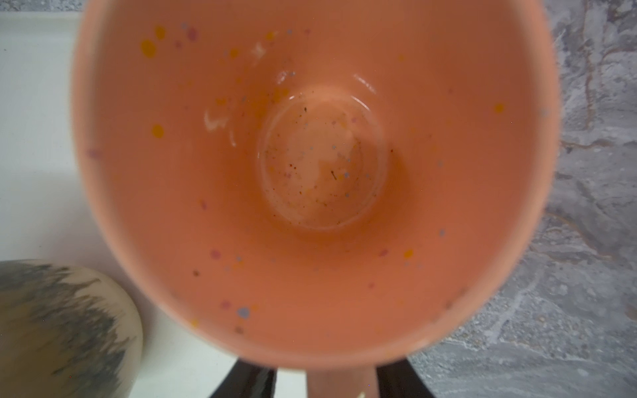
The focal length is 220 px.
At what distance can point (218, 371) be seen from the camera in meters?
0.14

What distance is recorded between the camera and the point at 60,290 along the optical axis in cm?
9.9

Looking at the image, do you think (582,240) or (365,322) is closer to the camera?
(365,322)

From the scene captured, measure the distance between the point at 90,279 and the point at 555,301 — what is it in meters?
0.27

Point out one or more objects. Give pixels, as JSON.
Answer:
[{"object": "peach-orange ceramic mug", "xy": [310, 172]}]

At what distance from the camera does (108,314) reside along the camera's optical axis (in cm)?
10.8

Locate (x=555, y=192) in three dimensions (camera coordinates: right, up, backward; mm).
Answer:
(142, 1, -135)

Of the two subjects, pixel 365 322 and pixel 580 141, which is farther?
pixel 580 141

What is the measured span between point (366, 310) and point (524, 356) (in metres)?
0.17

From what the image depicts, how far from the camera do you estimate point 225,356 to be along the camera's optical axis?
0.14m

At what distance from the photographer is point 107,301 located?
0.367ft

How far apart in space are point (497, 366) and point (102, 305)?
0.23 meters

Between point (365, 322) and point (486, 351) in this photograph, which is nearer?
point (365, 322)

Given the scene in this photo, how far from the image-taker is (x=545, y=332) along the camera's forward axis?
0.14 metres

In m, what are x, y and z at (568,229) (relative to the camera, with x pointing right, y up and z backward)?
(0.151, -0.020, -0.136)

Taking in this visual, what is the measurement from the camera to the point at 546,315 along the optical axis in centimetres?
13.9

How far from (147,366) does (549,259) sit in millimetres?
262

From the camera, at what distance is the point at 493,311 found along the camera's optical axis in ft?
0.46
